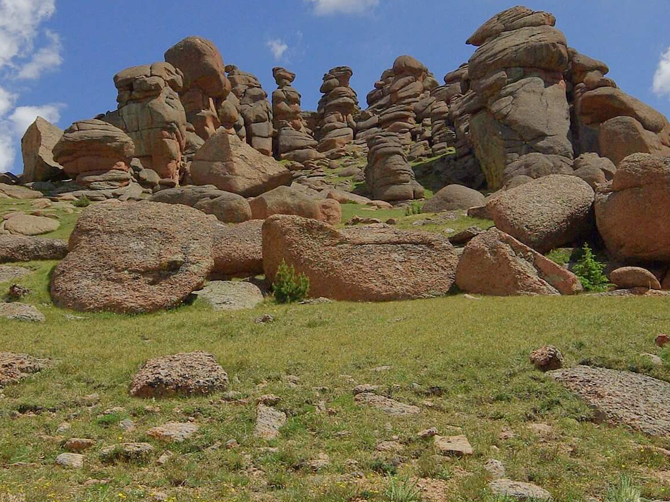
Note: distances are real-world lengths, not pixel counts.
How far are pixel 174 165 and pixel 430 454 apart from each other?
159ft

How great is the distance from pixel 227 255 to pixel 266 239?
1738 millimetres

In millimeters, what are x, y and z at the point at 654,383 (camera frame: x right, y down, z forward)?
(5001, 2061, 12183)

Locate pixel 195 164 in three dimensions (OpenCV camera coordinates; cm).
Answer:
(-842, -524, 4546)

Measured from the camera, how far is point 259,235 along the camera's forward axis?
2441 cm

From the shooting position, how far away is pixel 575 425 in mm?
10739

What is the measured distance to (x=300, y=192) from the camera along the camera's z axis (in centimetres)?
3556

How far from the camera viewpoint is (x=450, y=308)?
1881cm

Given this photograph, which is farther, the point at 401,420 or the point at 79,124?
the point at 79,124

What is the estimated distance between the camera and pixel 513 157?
51402mm

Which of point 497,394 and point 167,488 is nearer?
point 167,488

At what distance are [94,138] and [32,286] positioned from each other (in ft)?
101

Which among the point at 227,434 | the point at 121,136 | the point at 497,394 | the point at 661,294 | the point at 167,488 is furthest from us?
the point at 121,136

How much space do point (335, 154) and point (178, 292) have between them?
5748 centimetres

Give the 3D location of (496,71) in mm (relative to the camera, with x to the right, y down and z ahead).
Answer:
(11653, -13089, 55313)

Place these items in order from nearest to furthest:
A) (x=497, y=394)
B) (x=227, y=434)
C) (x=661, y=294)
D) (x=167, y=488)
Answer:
(x=167, y=488) < (x=227, y=434) < (x=497, y=394) < (x=661, y=294)

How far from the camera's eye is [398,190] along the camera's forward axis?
2184 inches

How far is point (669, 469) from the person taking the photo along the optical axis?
9373mm

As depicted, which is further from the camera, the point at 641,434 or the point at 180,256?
the point at 180,256

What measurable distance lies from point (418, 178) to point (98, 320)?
46.7 metres

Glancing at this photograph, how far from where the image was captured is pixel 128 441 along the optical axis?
9.70m

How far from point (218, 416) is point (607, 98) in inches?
1933

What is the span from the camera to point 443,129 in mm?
73740
